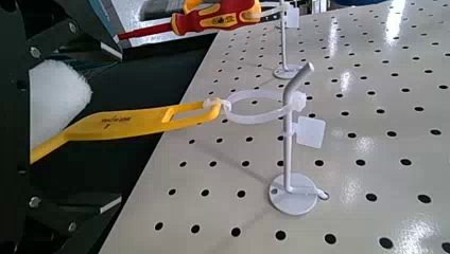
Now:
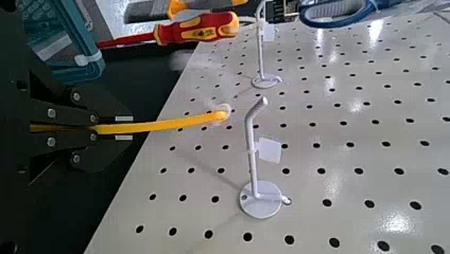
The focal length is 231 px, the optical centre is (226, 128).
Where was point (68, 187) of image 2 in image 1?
[84, 183]
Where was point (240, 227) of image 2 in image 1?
[271, 224]
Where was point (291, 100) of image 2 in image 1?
[318, 89]
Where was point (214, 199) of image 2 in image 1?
[240, 194]
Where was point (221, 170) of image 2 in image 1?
[245, 164]
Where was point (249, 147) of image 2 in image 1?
[287, 129]
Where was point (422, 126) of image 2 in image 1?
out of view
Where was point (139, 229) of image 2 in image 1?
[158, 226]
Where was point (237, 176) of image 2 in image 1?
[264, 169]
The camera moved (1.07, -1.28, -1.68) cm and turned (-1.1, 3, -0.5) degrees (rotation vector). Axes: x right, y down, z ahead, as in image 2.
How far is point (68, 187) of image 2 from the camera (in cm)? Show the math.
In image 1: (84, 183)
Lens distortion: small
With the camera's turn undone = (84, 183) rotated by (1.1, -3, 0.5) degrees = (67, 179)
Parallax in y = 179 − 187 = -8 px, too small to triangulate
Depth by eye ≈ 24.8 cm
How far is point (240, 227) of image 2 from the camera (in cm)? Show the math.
In image 1: (271, 224)
Lens distortion: small
With the camera's turn undone = (271, 224) rotated by (1.1, -3, 0.5) degrees = (257, 218)
Parallax in x = 257 − 240 = 17 px
Pixels from centre = 257 − 226 = 31 px
Depth = (focal length × move right − pixels from centre × move ahead) / parallax = (231 × 1.07 − 31 × (-1.68)) / 17 = (247.17 − (-52.08)) / 17 = 299.25 / 17 = 17.6 cm
